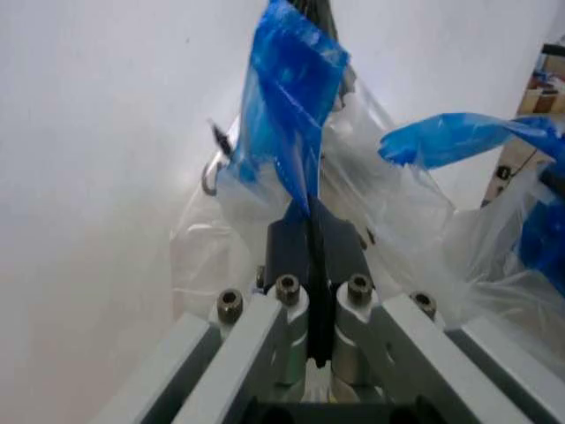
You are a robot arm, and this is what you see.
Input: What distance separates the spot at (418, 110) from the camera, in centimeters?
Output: about 46.4 centimeters
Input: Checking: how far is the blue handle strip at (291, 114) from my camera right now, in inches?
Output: about 5.5 inches
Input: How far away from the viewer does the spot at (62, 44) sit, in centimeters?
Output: about 26.0 centimeters
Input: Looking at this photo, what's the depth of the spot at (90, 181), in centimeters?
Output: about 31.1 centimeters
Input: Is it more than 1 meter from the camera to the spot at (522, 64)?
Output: no
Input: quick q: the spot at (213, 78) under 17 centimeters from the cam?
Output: no
